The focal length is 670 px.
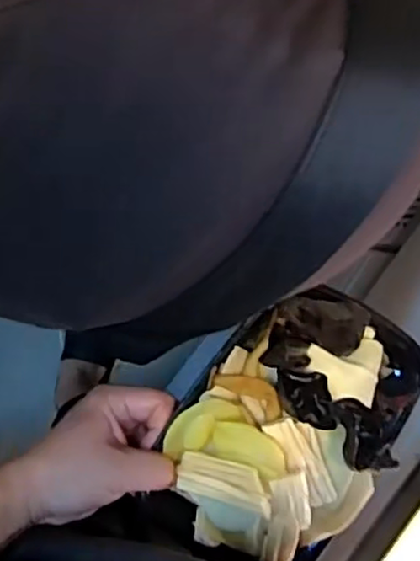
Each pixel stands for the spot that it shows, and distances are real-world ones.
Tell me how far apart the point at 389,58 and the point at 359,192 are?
4.1 centimetres

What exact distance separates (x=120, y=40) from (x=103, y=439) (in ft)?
1.131

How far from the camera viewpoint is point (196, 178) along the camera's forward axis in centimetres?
19.6

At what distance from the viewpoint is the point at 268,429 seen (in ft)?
1.519

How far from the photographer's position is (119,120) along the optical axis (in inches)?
7.07

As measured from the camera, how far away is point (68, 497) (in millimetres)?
455

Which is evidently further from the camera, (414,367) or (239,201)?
(414,367)

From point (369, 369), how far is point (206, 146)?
0.341 m

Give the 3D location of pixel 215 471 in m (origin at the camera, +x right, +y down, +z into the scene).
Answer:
(0.003, 0.132, 0.477)

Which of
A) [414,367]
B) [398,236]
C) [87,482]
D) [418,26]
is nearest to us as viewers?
[418,26]

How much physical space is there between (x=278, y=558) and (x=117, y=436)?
0.137 metres

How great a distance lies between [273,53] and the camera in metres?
0.187

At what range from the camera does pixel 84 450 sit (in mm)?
460

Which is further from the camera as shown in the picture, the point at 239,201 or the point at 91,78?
the point at 239,201

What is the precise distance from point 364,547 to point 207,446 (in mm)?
320

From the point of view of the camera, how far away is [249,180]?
0.661 ft

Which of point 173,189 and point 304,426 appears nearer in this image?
point 173,189

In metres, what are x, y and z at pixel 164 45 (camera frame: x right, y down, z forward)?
(-0.012, -0.062, 0.173)

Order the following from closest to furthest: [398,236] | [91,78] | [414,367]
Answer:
1. [91,78]
2. [414,367]
3. [398,236]

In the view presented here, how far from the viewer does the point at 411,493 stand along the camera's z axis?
724 mm

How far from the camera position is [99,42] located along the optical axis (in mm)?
166

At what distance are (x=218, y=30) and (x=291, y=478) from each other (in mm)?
348

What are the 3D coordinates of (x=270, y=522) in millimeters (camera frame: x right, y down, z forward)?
(40, 164, 471)
